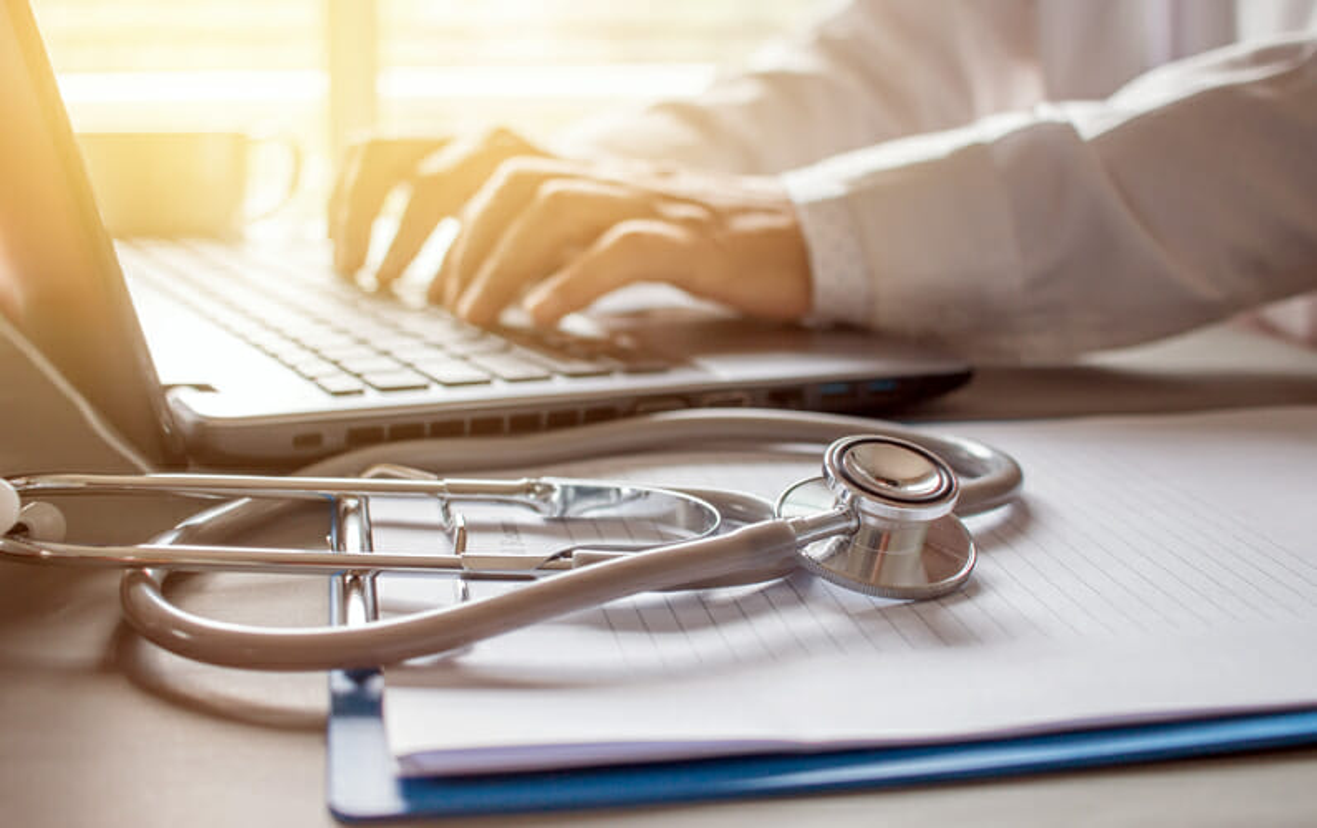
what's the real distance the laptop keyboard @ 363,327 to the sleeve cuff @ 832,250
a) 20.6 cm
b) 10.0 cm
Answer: a
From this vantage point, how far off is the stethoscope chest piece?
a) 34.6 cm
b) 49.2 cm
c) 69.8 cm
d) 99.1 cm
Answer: b
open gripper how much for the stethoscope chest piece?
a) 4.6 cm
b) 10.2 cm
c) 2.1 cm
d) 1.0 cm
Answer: a
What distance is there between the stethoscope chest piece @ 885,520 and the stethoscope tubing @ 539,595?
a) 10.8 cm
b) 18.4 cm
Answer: a
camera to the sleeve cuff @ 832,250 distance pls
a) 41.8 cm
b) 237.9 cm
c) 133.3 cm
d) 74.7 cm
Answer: d
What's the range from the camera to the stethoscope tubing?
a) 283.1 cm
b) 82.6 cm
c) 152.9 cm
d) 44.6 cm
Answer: d
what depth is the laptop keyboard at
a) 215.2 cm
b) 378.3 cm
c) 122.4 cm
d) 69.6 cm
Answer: d
